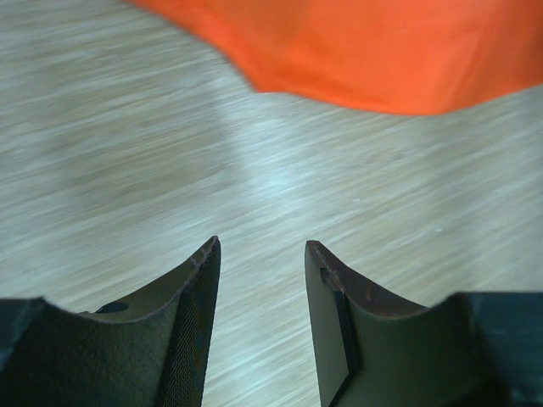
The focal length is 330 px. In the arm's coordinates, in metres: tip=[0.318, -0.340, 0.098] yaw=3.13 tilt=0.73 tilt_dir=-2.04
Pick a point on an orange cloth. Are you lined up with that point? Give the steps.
Orange cloth: pixel (411, 57)
Going straight down, the gripper lands at: (220, 206)
Offset right in the picture ≈ 0.140 m
Offset up in the picture ≈ 0.102 m
Picture right, in the arm's axes = (cos(yaw), sin(yaw)) = (cos(3.13), sin(3.13)) = (-1.000, 0.012)
Picture up, in the arm's axes = (-sin(yaw), cos(yaw)) = (-0.012, -1.000)
Move = offset right × picture right + offset up × picture up = 0.140 × (-1.000, 0.012) + 0.102 × (-0.012, -1.000) = (-0.141, -0.100) m
New position = tip + move = (0.318, -0.340) + (-0.141, -0.100) = (0.177, -0.440) m
Distance to move = √((-0.141)² + (-0.100)²) = 0.173 m
Lined up (within 0.02 m)? 0.173 ≥ 0.02, so no
